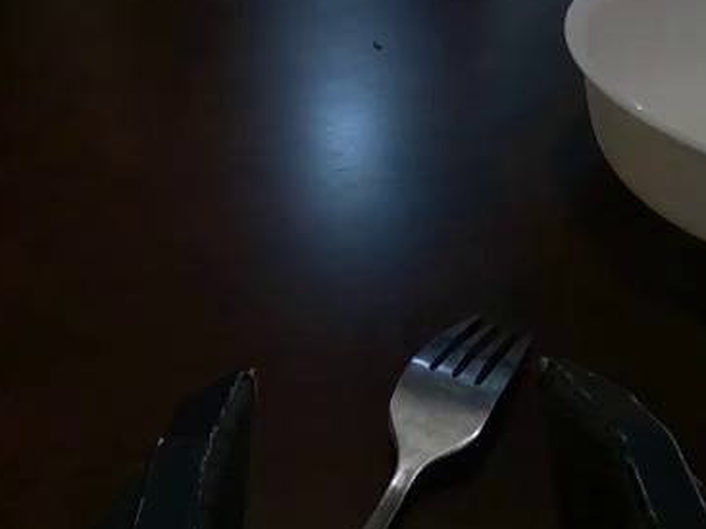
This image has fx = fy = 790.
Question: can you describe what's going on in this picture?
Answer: a metal fork lies on a dark, shiny surface between the two dark jaws of a gripper. part of a white bowl shows at the upper right, and a bluish patch of light reflects off the surface near the top. the whole scene is pretty dim.

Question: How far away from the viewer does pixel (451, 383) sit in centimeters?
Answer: It's 19.5 centimeters away.

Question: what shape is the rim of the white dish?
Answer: curved, like part of a circle

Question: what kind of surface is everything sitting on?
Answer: a dark brown, glossy surface

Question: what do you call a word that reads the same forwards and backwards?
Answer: it's called a palindrome, like "level".

